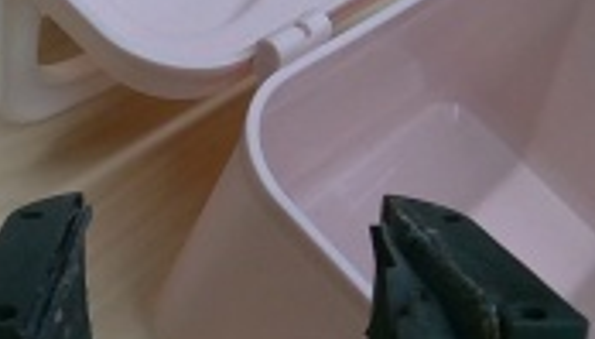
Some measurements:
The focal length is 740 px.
In this image, the depth of the point at [8, 320] is roughly 7 centimeters.
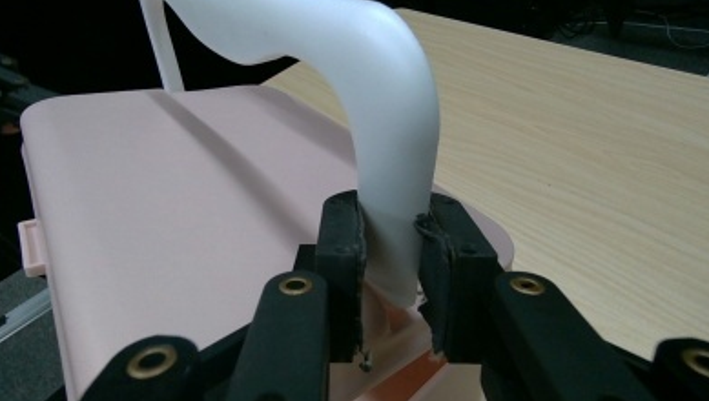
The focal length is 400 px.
In this image, the depth of the point at [452, 55] is roughly 56 centimeters.
